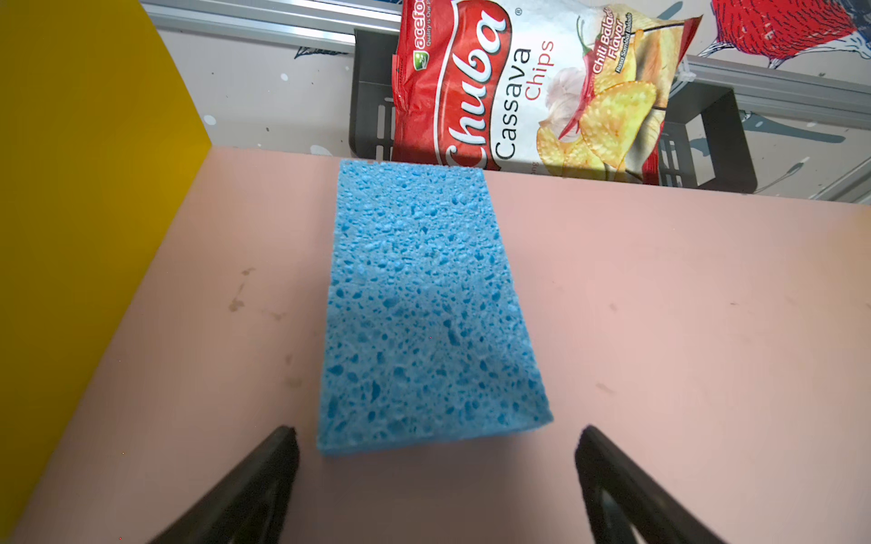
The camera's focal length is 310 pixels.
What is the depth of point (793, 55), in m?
0.365
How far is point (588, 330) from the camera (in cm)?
14.3
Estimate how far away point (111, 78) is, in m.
0.104
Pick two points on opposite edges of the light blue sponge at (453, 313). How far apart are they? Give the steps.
Actual span: about 7.2 cm
Endpoints: (328, 306), (522, 317)
Span in pixels = sqrt((522 - 328)^2 + (317 - 306)^2) = 194 px
